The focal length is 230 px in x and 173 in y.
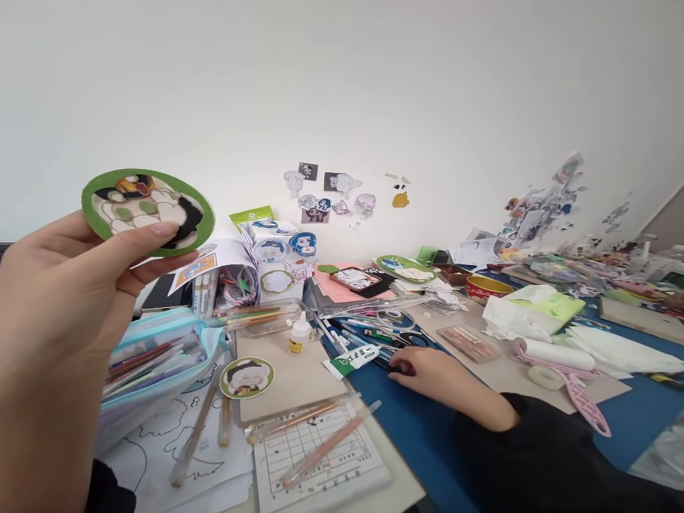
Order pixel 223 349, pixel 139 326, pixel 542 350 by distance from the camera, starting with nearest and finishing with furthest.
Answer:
pixel 139 326 → pixel 223 349 → pixel 542 350

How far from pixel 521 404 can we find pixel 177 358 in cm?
42.0

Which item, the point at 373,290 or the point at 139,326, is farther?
the point at 373,290

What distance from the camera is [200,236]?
0.14m

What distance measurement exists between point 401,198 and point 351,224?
190 mm

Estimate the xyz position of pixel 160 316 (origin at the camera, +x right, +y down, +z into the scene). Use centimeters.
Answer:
(-25.3, 11.1, 29.8)

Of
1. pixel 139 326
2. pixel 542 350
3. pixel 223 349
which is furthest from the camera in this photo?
pixel 542 350

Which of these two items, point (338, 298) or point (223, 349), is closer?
point (223, 349)

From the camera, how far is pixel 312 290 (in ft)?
1.66

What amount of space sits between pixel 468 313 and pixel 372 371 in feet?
1.16

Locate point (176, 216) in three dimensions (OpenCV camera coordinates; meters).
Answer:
(-0.102, -0.033, 0.130)

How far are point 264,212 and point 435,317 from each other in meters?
0.52

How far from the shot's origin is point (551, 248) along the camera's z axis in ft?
4.81

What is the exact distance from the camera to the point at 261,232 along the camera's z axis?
16.77 inches

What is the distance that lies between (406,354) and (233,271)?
396mm

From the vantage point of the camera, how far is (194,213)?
0.434ft

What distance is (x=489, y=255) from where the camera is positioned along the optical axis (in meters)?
1.08

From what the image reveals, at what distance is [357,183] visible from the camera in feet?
2.04

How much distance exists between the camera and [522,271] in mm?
788

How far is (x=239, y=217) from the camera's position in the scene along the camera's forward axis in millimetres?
520

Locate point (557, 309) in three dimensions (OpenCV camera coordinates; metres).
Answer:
(0.462, 0.150, 0.527)

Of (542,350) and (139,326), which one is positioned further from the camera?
(542,350)

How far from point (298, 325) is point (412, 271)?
42.4cm
